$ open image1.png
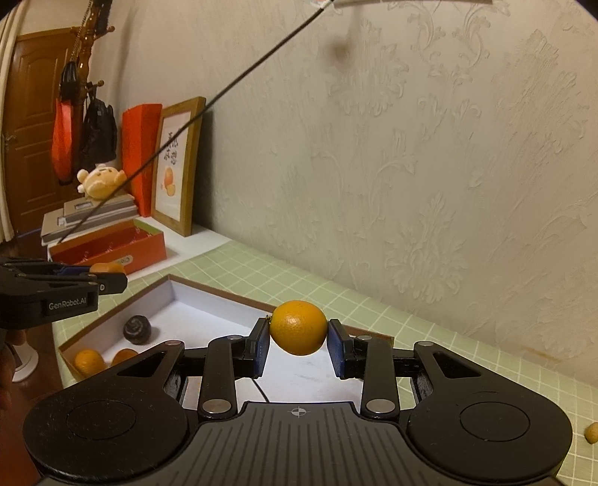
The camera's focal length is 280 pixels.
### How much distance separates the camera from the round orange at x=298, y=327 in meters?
0.134

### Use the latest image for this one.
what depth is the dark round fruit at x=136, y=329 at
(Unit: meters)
0.308

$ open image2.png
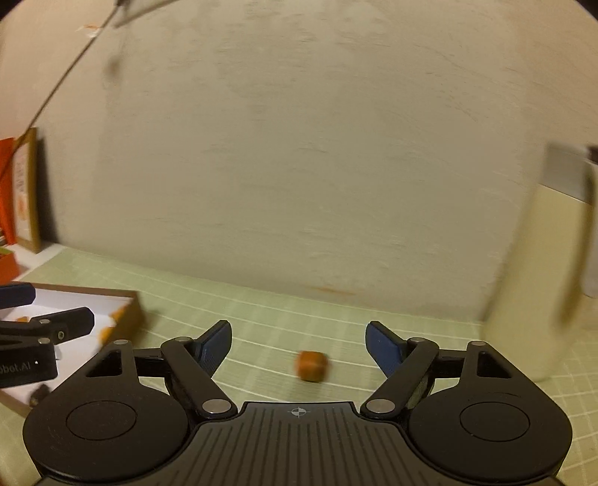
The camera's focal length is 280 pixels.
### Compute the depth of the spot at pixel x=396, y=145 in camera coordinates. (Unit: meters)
0.307

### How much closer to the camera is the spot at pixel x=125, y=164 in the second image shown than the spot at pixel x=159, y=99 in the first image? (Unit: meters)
0.338

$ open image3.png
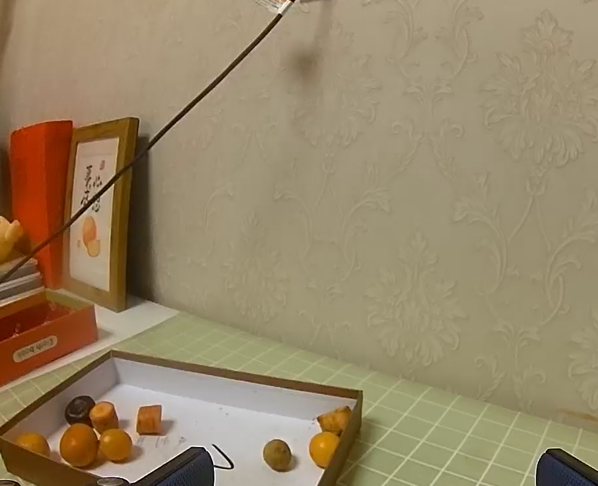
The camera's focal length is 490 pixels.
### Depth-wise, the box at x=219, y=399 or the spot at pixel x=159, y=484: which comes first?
spot at pixel x=159, y=484

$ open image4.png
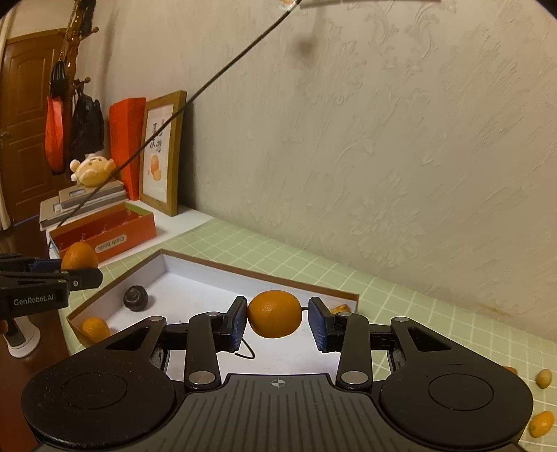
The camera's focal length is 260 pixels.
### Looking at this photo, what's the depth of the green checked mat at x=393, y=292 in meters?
0.389

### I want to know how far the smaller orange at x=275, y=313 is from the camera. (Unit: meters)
0.132

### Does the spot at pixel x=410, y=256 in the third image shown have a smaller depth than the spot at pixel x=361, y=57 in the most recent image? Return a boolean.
false

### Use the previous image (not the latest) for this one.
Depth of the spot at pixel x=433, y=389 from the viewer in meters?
0.561

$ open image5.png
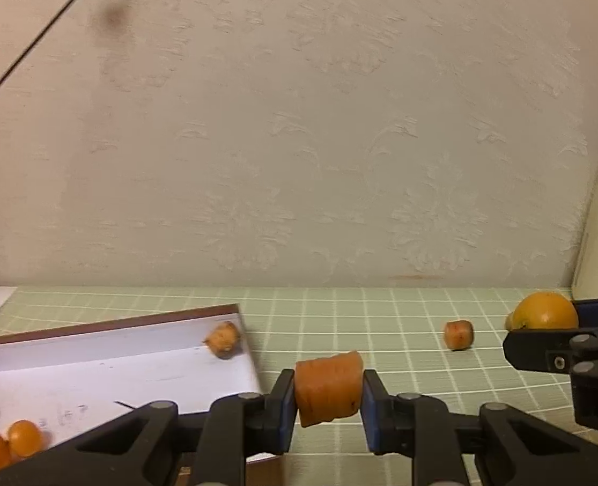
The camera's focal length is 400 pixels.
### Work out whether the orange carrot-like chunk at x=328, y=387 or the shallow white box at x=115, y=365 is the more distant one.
shallow white box

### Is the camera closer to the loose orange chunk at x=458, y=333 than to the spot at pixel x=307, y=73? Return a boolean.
true

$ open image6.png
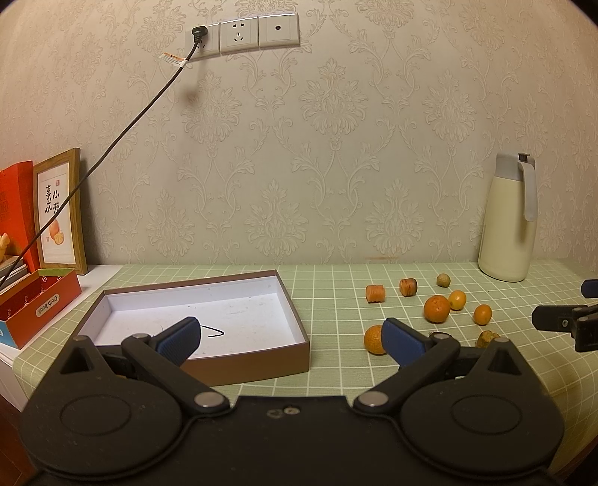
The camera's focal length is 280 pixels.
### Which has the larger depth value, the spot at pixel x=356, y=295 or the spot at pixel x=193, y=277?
spot at pixel x=193, y=277

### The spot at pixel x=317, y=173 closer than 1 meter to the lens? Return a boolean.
true

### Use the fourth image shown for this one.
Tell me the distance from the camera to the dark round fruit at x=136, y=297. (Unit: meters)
0.332

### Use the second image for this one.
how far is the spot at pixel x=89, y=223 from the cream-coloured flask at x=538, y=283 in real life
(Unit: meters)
0.810

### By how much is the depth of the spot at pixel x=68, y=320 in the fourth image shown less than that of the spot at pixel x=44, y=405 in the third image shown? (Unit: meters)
0.235

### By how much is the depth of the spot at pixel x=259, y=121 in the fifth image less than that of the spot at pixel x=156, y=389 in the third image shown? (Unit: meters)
0.077

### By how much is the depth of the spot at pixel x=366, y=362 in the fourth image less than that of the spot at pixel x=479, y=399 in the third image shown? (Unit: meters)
0.494

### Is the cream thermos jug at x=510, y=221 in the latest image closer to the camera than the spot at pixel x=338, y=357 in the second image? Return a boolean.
false

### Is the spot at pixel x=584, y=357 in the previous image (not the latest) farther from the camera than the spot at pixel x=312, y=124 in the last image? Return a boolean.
false

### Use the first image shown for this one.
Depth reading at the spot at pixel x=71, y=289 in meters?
0.129

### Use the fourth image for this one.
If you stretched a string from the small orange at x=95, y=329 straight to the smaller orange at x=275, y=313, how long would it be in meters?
0.269

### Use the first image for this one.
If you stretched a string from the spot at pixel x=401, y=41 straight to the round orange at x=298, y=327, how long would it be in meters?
0.412

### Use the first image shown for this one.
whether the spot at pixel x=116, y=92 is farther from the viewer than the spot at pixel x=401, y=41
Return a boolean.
true

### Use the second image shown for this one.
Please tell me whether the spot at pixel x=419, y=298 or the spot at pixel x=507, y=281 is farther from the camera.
spot at pixel x=419, y=298

